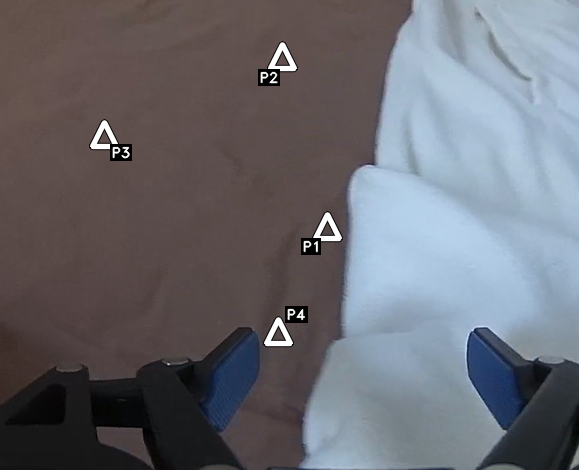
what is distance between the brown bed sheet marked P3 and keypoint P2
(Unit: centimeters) 13.8
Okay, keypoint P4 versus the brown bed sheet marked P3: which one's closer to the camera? keypoint P4
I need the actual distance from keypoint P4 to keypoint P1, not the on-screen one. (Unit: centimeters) 6.6
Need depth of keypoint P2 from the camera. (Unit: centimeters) 33.8
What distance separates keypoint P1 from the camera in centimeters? 25.8
